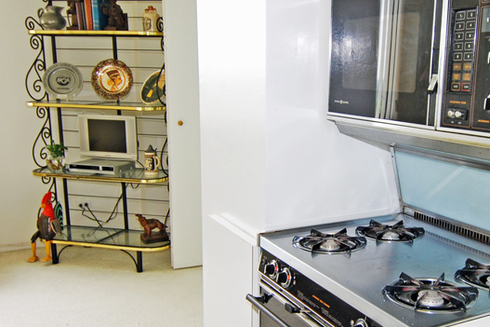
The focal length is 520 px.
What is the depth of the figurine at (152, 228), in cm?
397.0
